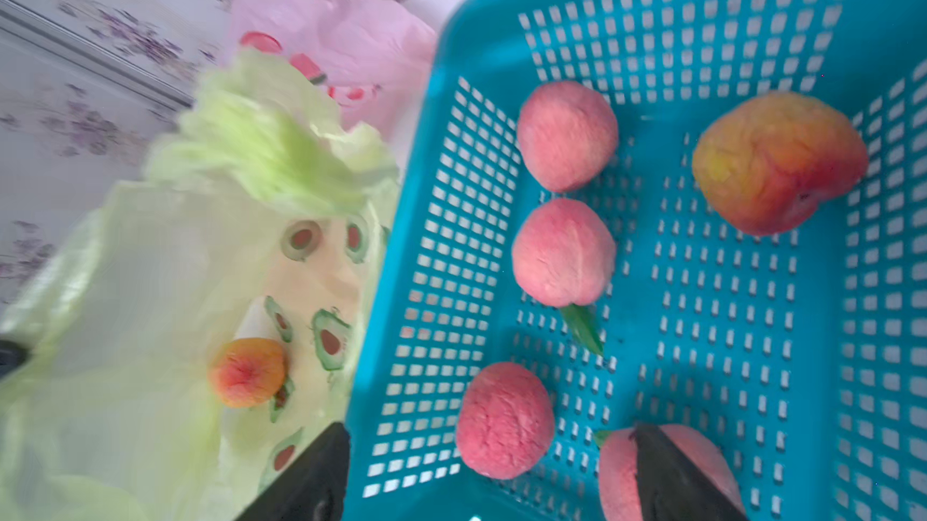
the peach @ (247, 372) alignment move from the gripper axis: left by 9.4 in and down by 7.3 in
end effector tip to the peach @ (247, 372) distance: 14.3 in
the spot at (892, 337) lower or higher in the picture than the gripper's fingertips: higher
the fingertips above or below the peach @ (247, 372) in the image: below
